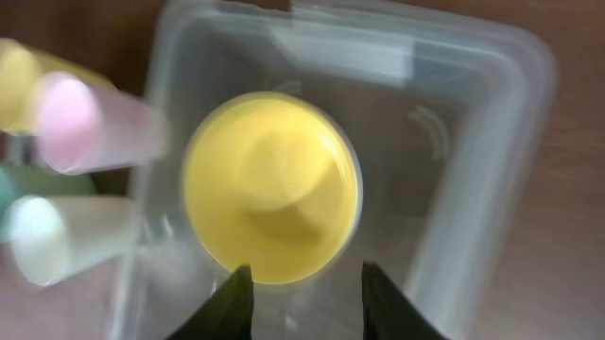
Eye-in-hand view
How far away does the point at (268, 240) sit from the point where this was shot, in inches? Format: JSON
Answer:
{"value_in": 8.9}
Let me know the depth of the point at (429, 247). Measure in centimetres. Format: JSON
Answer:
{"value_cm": 22.2}
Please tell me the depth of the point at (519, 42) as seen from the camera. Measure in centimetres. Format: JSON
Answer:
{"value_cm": 19.9}
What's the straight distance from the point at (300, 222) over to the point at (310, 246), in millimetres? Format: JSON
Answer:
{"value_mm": 21}
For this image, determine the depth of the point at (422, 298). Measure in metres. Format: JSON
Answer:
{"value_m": 0.225}
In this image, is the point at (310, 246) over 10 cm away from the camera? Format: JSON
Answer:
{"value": true}
